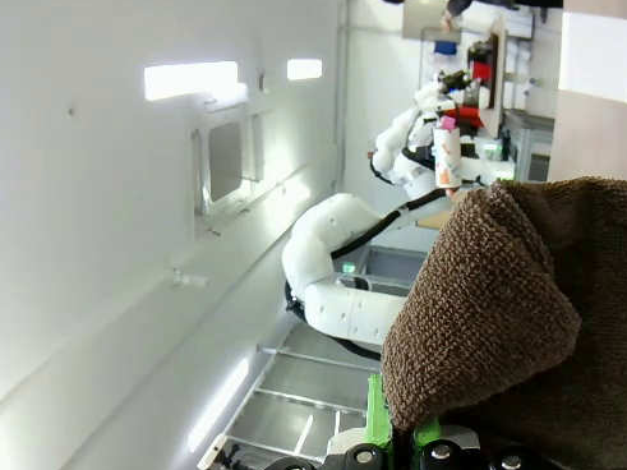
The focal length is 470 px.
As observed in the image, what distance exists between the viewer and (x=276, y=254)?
4.324 meters

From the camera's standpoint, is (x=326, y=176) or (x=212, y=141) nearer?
(x=212, y=141)

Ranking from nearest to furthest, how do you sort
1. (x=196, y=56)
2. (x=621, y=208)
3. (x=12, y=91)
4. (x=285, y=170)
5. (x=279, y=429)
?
1. (x=621, y=208)
2. (x=12, y=91)
3. (x=196, y=56)
4. (x=279, y=429)
5. (x=285, y=170)

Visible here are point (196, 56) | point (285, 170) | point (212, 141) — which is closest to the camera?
point (196, 56)

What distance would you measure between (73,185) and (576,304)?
2.101 m

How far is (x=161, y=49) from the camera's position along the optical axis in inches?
92.50

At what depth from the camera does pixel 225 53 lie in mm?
3040

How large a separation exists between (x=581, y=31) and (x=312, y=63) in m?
4.527

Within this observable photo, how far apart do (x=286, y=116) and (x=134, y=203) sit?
224.0 centimetres

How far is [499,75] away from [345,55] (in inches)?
166.64

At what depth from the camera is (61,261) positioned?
1844mm

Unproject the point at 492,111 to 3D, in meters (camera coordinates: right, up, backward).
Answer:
(0.848, 0.595, -2.063)

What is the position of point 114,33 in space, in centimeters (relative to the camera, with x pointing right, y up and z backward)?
(-95.2, 98.4, -197.1)

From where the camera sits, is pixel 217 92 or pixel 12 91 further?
pixel 217 92

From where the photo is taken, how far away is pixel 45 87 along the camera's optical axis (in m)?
1.617

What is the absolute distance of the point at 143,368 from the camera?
251.3 cm

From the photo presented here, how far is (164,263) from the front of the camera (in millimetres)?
2641

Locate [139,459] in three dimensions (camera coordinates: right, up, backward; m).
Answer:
(-1.068, -1.359, -2.486)

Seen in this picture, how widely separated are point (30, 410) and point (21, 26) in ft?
5.240

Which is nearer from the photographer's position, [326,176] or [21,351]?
[21,351]

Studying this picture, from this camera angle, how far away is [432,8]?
546.6 centimetres

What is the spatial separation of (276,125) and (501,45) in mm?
2447

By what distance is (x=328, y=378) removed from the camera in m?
4.074
